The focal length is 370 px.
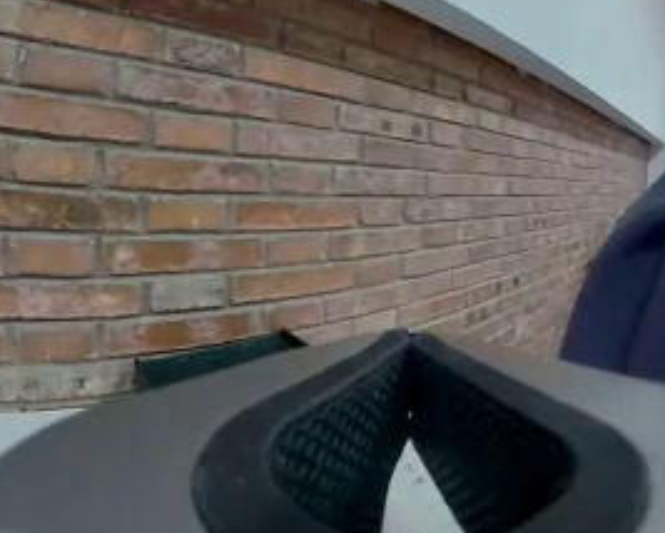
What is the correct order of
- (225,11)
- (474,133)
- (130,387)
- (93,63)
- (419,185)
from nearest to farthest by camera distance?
(93,63) → (225,11) → (130,387) → (419,185) → (474,133)

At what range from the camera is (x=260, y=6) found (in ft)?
1.65

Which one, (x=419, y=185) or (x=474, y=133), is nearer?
(x=419, y=185)

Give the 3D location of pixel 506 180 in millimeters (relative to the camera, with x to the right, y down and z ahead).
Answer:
(498, -230, 984)

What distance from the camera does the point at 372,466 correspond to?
0.11m

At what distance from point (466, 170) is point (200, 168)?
0.63 meters

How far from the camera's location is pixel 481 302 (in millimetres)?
1023

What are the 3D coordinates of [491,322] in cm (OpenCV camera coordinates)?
(46.0, 18.4, 108.1)

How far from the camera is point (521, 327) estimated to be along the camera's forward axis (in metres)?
1.21

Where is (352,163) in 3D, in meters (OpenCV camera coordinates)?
(0.034, -0.188, 0.678)

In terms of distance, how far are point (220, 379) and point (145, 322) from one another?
52.8 centimetres

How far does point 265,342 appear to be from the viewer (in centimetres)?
65.5

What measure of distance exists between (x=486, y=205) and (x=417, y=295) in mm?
325

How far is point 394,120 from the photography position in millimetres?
707

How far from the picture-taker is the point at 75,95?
0.42 metres

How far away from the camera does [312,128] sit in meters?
0.62

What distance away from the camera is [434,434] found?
0.11 meters

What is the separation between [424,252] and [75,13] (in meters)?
0.77

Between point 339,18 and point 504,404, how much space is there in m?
0.69

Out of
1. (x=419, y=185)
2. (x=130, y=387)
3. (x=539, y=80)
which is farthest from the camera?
(x=539, y=80)

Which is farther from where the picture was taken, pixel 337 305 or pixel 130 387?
pixel 337 305

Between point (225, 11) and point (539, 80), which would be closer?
point (225, 11)

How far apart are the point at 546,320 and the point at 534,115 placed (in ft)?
2.55
